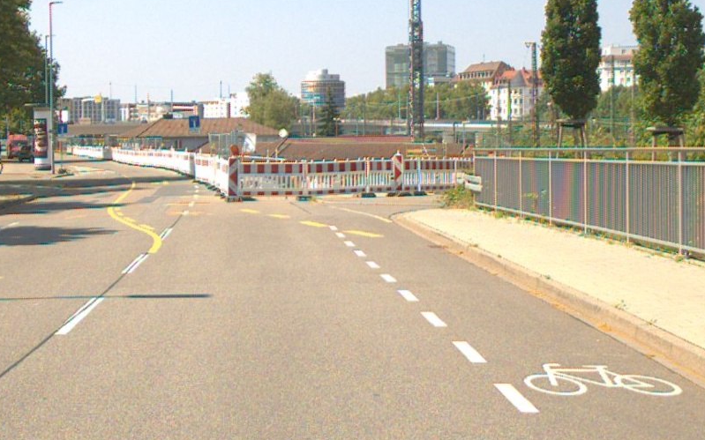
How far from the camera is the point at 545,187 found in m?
25.9

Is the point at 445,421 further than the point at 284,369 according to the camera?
No

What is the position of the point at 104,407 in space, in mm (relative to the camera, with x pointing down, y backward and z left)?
(1072, -8523, 1485)

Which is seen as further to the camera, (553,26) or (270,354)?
(553,26)

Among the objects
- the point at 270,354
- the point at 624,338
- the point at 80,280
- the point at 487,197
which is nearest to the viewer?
the point at 270,354

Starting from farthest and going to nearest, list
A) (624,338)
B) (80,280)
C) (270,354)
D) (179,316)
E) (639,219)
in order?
(639,219)
(80,280)
(179,316)
(624,338)
(270,354)

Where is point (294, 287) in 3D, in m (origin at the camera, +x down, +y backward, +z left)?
(0.72, -15.85, 0.65)

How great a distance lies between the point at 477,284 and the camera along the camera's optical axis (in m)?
16.4

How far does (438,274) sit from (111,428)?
390 inches

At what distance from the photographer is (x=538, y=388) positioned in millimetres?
9340

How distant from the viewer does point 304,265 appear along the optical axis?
62.0 ft

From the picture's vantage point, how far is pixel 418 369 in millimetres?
10154

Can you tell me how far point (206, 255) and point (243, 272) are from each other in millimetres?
2633

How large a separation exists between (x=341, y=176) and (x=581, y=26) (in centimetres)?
1148

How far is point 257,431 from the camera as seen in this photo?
7.80 metres

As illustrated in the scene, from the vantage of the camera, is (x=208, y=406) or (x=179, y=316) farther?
(x=179, y=316)

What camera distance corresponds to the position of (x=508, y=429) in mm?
7935

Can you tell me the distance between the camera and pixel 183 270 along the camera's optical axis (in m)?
18.2

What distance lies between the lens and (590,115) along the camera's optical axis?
38.8 meters

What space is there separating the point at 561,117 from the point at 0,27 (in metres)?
40.2

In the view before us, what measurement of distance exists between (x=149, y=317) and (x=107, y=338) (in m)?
1.48

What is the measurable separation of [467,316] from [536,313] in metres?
0.75

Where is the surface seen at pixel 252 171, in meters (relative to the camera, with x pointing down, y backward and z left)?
(-1.32, -40.80, 2.88)
